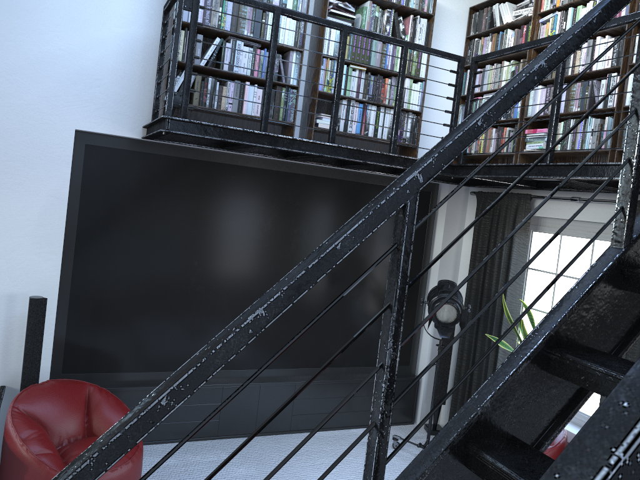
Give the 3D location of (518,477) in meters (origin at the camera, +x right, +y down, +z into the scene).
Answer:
(0.33, 0.43, 0.91)

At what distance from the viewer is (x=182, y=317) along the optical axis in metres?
4.58

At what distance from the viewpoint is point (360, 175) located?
203 inches

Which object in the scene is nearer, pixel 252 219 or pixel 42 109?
pixel 42 109

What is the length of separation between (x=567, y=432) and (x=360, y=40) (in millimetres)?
3495

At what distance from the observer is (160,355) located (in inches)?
178

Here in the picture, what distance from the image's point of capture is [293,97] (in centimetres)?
441

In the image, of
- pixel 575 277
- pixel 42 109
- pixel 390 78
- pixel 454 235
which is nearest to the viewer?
pixel 42 109

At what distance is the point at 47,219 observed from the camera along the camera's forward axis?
13.1 ft

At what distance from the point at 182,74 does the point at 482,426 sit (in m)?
3.58

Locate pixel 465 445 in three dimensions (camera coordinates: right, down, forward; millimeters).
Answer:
(271, 425, 1032)

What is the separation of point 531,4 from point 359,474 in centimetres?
411

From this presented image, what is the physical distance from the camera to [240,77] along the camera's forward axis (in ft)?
14.1

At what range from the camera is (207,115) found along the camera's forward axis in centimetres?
440

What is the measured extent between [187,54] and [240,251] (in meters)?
1.86

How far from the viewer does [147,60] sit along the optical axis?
4198 mm

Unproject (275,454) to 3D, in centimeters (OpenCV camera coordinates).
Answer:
(-37, 195, 457)

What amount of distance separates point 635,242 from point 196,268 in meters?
3.84

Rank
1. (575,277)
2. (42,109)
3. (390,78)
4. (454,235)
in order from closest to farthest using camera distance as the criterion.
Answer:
(42,109) → (575,277) → (390,78) → (454,235)

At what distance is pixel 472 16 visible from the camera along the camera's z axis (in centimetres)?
539

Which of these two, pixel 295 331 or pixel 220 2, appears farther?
pixel 295 331

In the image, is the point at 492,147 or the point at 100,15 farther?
the point at 492,147

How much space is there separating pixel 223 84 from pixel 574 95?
269 cm
